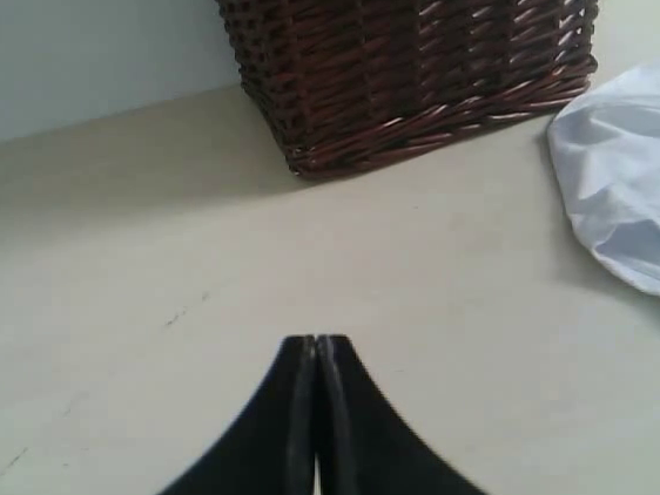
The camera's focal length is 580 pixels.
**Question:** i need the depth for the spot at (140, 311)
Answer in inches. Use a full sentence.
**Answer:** From the viewpoint of this photo, the spot at (140, 311) is 15.0 inches away.

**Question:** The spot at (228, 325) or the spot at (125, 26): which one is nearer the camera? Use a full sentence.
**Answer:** Looking at the spot at (228, 325) and the spot at (125, 26), the camera sits closer to the spot at (228, 325).

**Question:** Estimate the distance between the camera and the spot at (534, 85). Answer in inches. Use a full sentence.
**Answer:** From the look of it, the spot at (534, 85) is 19.0 inches from the camera.

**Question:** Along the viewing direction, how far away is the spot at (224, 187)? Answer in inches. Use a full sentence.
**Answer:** The photo places the spot at (224, 187) at a depth of 19.1 inches.

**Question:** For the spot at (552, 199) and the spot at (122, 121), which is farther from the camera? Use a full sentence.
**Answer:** Of the two, the spot at (552, 199) and the spot at (122, 121), the farther is the spot at (122, 121).

